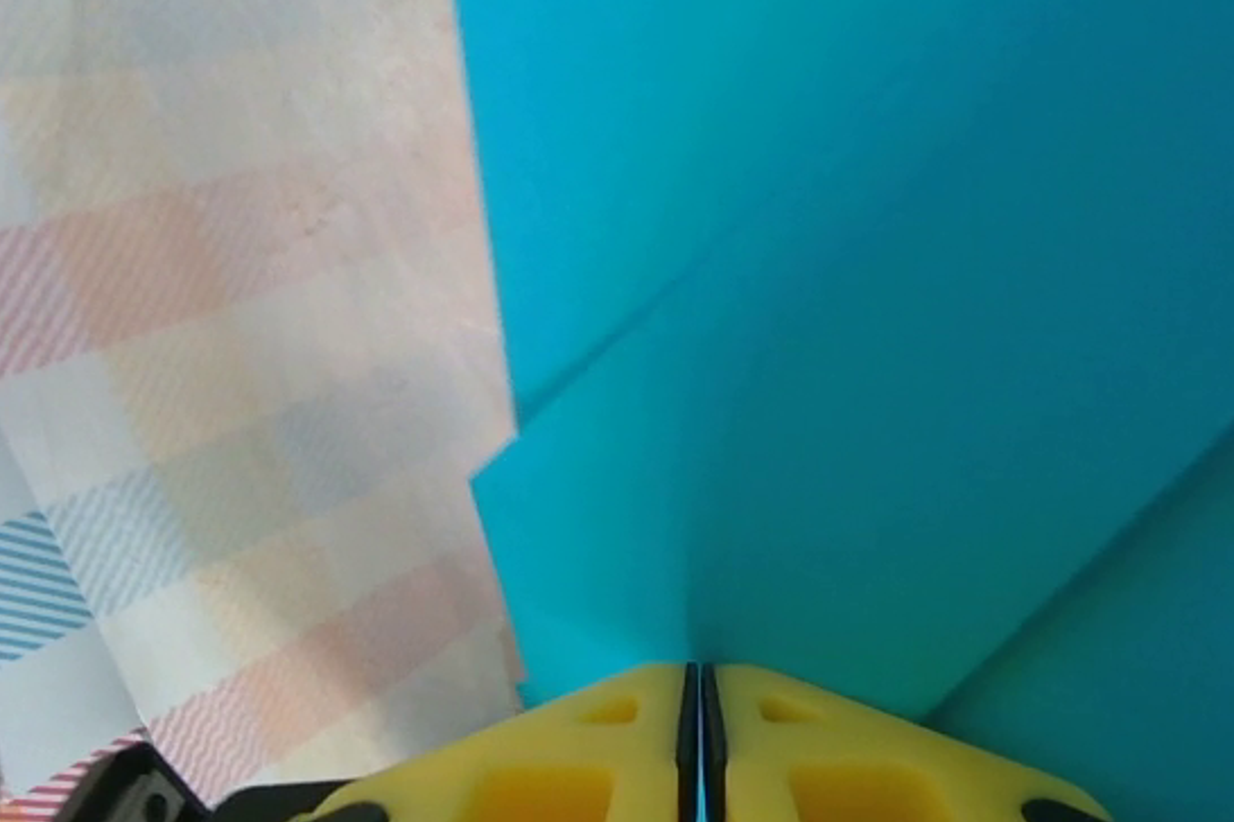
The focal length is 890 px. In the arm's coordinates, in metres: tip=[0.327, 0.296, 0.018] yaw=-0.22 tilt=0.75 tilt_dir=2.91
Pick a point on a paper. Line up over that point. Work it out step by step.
Paper: at (923, 281)
Spot straight below the gripper: (733, 679)
Offset right in the image: about 0.018 m
Offset up in the image: about 0.050 m
Image right, in the arm's axes = (cos(yaw), sin(yaw)) = (cos(-0.22), sin(-0.22)) = (0.976, -0.218)
Image up, in the arm's axes = (-sin(yaw), cos(yaw)) = (0.218, 0.976)
Move = offset right * image right + offset up * image up = 0.018 * (0.976, -0.218) + 0.050 * (0.218, 0.976) = (0.028, 0.045) m
Target = tip + move = (0.327, 0.296) + (0.028, 0.045) = (0.355, 0.341) m
Distance to move = sqrt(0.028^2 + 0.045^2) = 0.053 m
Lined up before the move (within 0.02 m)? 0.053 >= 0.02, so no
